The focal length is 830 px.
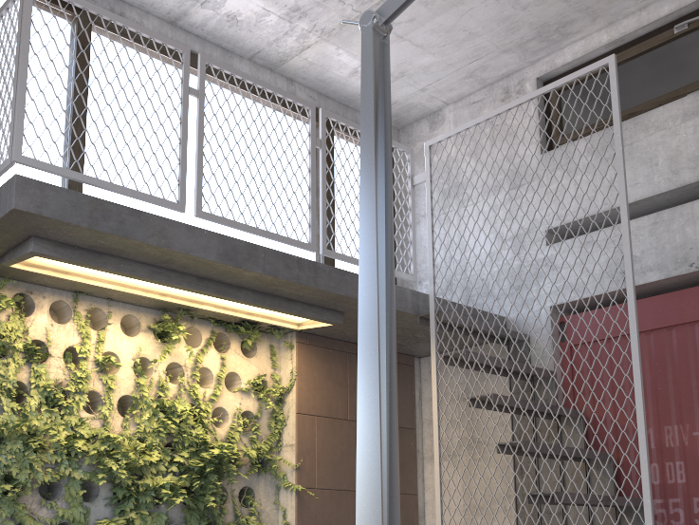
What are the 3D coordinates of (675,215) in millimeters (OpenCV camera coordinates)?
(2018, -278, 5386)

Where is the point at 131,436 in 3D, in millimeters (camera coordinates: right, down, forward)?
(-1308, 1034, 4838)

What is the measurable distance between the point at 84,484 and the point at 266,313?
5.06ft

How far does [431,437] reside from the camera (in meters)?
6.36

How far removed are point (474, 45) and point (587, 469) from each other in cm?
308

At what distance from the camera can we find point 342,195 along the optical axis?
675cm

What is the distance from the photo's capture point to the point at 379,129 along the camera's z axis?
1.78 meters

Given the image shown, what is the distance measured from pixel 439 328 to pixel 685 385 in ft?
5.05

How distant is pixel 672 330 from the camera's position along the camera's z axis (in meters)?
5.33

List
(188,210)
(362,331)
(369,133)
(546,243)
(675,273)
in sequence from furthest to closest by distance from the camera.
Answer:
(546,243), (188,210), (675,273), (369,133), (362,331)

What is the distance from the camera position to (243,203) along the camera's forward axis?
235 inches

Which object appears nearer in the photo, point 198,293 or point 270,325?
point 198,293

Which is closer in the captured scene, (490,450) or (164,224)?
(164,224)

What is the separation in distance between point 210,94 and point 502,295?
254cm

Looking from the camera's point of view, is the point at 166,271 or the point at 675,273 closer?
the point at 166,271

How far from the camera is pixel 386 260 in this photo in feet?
5.58

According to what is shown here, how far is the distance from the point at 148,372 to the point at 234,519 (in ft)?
3.63

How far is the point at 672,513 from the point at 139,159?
4.00 meters

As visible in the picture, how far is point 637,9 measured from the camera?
234 inches

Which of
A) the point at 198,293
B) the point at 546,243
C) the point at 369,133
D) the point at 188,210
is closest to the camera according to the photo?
the point at 369,133

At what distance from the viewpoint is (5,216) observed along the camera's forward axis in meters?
3.75

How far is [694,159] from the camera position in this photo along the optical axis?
212 inches

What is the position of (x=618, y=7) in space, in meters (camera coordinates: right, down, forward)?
(1.77, -1.66, 5.92)
